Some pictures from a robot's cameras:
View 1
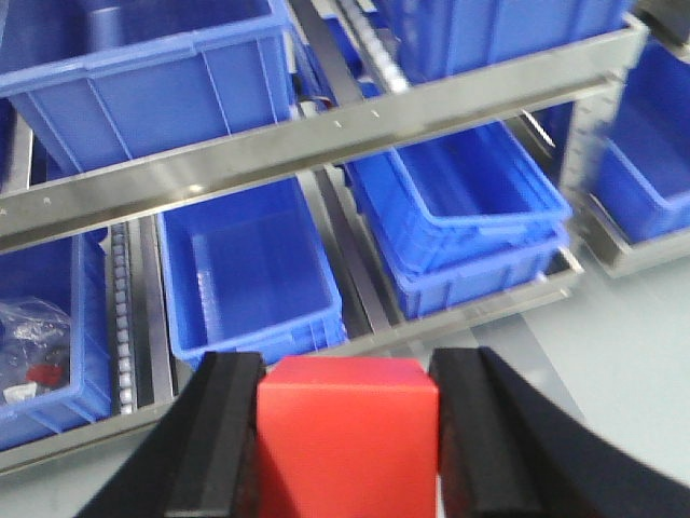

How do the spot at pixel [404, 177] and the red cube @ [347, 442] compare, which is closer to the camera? The red cube @ [347, 442].
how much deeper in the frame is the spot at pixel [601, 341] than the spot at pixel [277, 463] Around 1082 mm.
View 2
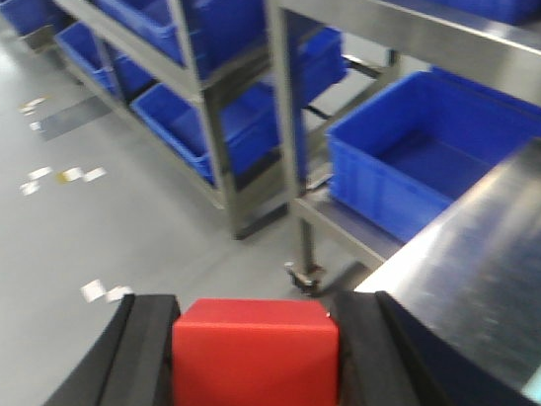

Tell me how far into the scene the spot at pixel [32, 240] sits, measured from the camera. Around 1515 mm.
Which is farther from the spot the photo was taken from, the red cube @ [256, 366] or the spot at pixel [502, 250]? The spot at pixel [502, 250].
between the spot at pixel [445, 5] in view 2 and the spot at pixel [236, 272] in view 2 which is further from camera The spot at pixel [236, 272] in view 2.
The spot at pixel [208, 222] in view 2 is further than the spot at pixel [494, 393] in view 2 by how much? Around 1451 mm.
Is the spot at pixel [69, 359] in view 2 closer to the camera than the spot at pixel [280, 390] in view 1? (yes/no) No.
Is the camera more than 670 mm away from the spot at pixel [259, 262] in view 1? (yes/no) Yes.
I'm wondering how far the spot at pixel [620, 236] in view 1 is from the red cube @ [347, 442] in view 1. Around 1436 mm.
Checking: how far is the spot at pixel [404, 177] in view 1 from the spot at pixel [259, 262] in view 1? Around 605 mm.
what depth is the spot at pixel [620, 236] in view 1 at Around 1353 mm.
